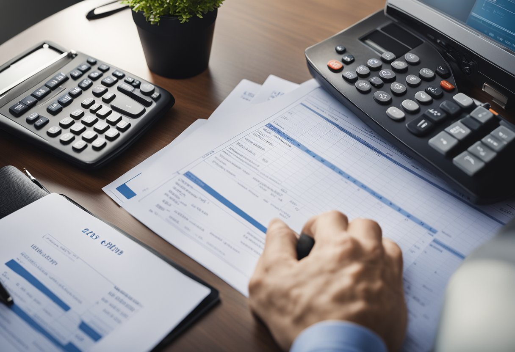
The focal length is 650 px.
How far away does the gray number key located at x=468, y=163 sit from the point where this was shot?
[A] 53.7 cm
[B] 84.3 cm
A
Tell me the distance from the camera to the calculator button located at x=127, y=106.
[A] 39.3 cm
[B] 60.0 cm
B
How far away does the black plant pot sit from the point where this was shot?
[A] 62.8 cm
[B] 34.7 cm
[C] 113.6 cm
A
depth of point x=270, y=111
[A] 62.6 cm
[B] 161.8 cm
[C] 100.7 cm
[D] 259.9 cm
A
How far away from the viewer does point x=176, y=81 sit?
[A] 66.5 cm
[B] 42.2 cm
A
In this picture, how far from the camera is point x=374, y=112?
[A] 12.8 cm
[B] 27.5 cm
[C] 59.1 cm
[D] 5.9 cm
C
